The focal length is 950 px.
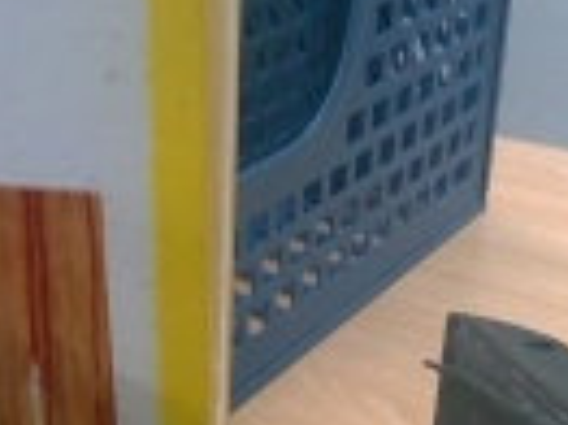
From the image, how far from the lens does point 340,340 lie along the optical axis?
39.1 centimetres

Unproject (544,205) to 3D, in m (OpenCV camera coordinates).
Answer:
(0.126, -0.001, 0.505)

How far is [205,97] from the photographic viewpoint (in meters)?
0.103

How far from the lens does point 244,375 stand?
1.139 ft

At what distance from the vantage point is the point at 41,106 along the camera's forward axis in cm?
10.4

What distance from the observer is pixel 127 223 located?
0.348 ft

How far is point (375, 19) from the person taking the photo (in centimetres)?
36.7

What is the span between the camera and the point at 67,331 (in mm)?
110

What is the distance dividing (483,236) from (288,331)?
0.144 meters

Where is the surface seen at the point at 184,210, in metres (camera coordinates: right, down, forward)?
(-0.011, 0.000, 0.105)

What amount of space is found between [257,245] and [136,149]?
0.231m

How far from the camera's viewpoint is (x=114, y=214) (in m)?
0.106

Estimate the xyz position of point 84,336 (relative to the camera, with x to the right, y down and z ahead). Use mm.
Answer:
(-24, 15, 109)

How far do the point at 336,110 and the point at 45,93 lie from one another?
25.8 cm

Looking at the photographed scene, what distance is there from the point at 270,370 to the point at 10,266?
26.0 centimetres

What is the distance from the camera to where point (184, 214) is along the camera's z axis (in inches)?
4.14

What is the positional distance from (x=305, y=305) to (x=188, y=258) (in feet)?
0.879
